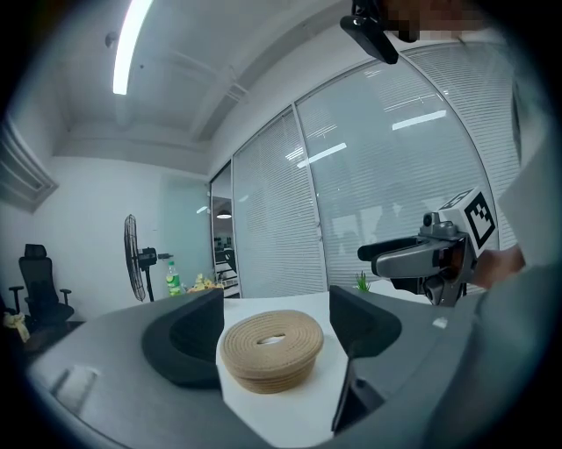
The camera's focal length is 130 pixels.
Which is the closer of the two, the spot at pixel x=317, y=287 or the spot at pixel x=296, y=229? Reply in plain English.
That's the spot at pixel x=317, y=287.

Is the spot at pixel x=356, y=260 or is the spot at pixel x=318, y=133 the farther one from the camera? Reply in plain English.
Looks like the spot at pixel x=318, y=133.

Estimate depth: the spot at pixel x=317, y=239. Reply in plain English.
The spot at pixel x=317, y=239 sits about 0.885 m away.

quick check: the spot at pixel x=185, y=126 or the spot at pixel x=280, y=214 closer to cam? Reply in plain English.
The spot at pixel x=280, y=214 is closer to the camera.

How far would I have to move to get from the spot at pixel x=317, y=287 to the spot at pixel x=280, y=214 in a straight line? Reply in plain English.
~0.646 m

